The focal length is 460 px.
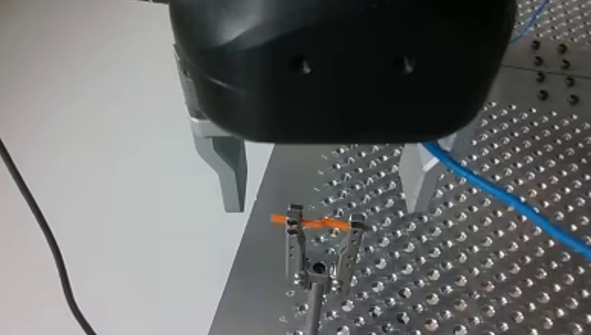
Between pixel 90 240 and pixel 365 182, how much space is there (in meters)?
0.24

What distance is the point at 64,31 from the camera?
602 mm

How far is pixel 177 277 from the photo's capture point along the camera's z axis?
1.192 feet

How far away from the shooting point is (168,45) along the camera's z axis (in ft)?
1.91

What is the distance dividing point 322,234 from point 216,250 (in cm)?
8.9

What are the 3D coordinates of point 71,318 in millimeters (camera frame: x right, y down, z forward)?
(-167, 113, 344)

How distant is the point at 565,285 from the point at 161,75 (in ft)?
1.48

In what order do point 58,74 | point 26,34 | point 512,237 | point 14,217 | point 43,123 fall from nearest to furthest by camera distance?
point 512,237, point 14,217, point 43,123, point 58,74, point 26,34

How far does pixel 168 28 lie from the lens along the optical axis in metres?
0.61

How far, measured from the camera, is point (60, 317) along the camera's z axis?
344 mm

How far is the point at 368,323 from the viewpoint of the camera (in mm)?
330

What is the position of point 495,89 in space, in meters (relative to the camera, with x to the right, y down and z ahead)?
(0.212, -0.082, 0.496)

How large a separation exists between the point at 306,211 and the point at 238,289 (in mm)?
88

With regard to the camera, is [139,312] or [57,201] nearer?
[139,312]

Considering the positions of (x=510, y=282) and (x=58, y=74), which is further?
(x=58, y=74)

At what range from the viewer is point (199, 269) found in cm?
36.8

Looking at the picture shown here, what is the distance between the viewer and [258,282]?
350 millimetres

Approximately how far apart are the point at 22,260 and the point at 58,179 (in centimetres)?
8.6

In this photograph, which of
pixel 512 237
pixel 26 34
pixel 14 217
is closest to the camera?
pixel 512 237

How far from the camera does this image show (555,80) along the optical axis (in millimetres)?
508

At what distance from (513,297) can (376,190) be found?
13.4 cm

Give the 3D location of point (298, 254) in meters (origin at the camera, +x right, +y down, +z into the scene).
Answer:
(0.001, 0.039, 0.208)

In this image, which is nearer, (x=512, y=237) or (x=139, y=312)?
(x=139, y=312)
